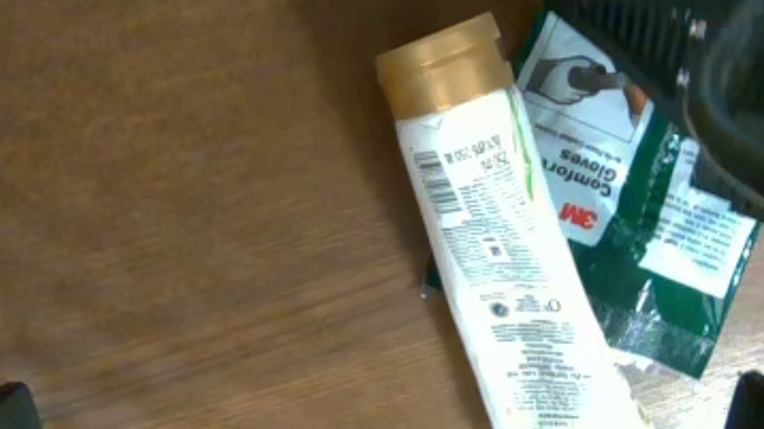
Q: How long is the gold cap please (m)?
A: 0.042m, roughly.
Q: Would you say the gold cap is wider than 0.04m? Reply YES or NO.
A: NO
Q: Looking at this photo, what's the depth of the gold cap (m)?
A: The depth is 0.241m.
